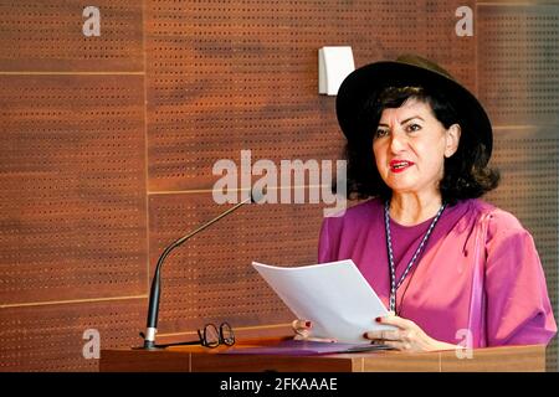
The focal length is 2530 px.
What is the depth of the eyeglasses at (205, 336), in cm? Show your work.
Endpoints: (154, 345), (235, 339)
Real size ≈ 20.6 cm
Apparent size = √((235 − 154)² + (345 − 339)²) = 81 px
Distance from the camera = focal length × real size / apparent size = 2530 × 20.6 / 81 = 643.4 cm
